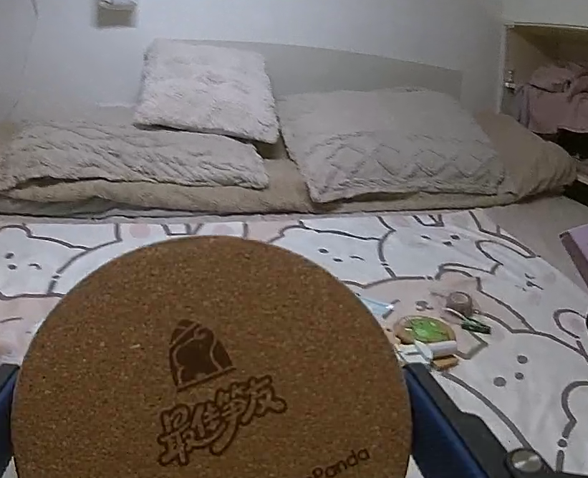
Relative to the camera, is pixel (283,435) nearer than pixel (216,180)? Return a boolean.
True
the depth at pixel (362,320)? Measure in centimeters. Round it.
11
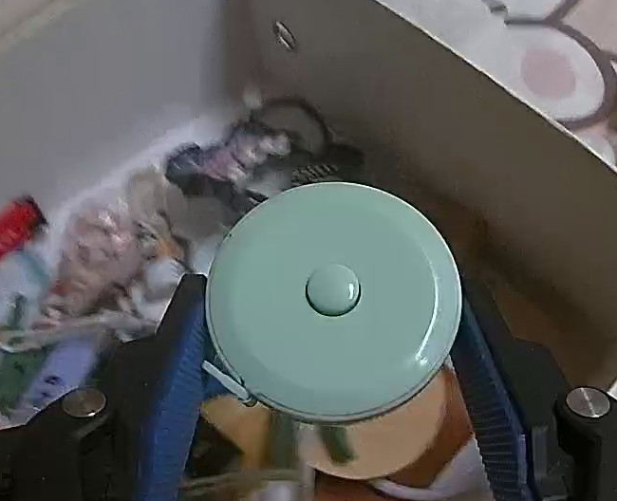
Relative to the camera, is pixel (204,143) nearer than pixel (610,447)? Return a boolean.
False
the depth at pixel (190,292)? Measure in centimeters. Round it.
11
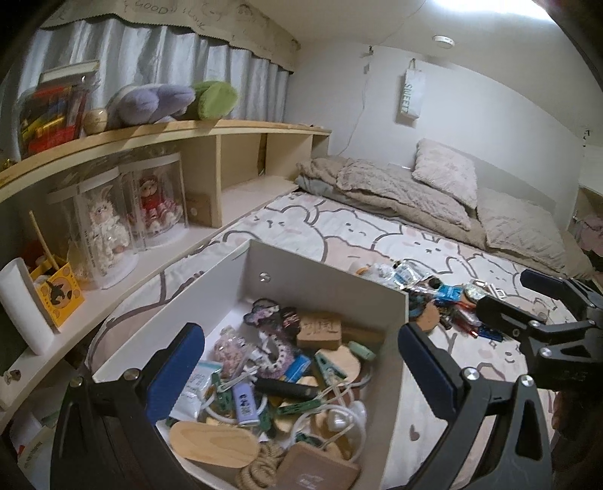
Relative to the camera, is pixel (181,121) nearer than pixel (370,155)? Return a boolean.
True
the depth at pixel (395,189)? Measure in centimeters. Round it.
93
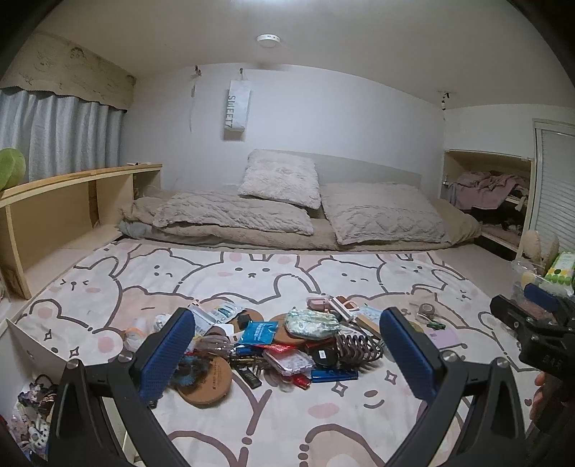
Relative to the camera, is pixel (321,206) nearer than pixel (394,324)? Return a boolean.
False
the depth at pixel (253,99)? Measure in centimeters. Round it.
105
